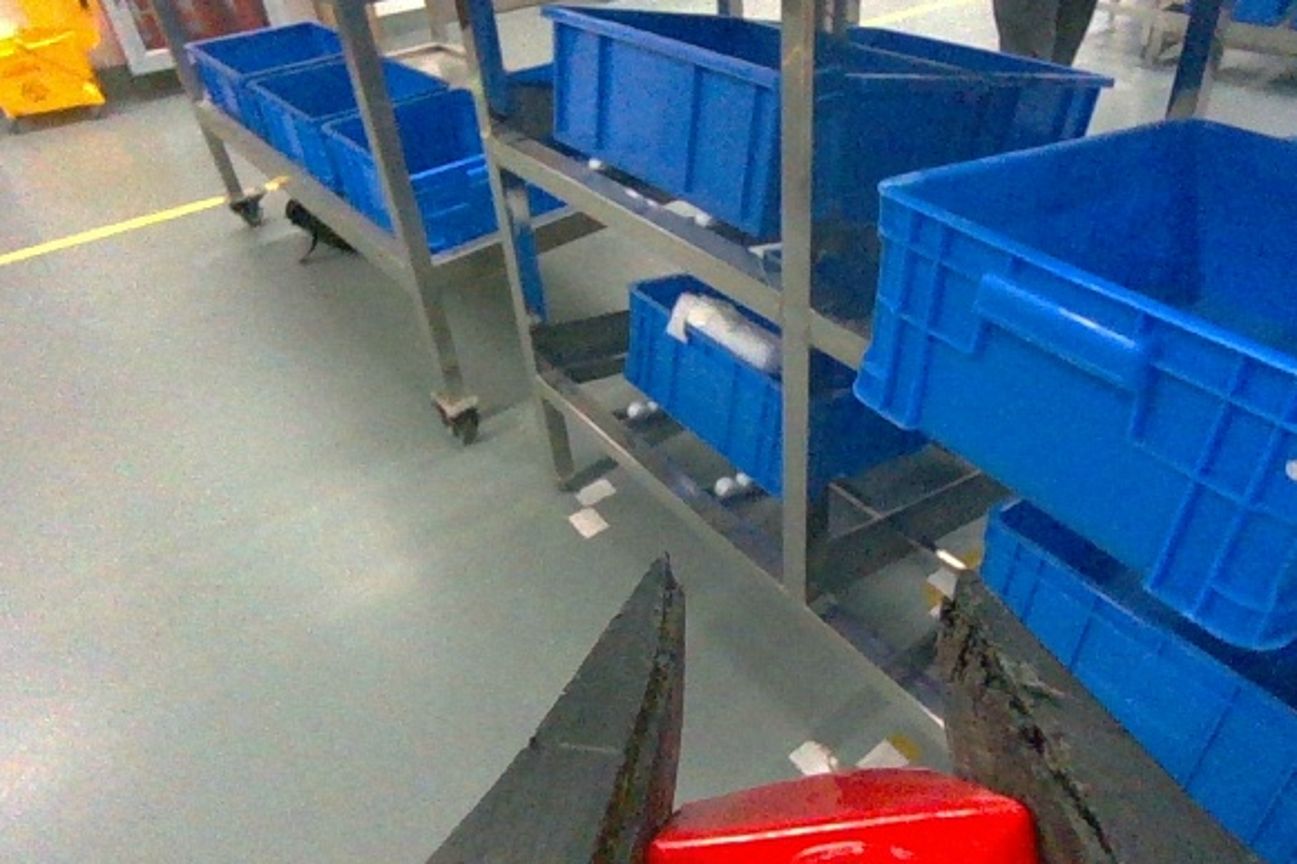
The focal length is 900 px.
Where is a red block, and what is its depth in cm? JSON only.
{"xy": [849, 847], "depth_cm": 7.3}
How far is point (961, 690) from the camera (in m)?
0.09
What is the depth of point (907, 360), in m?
0.62
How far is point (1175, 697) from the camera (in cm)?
84.1
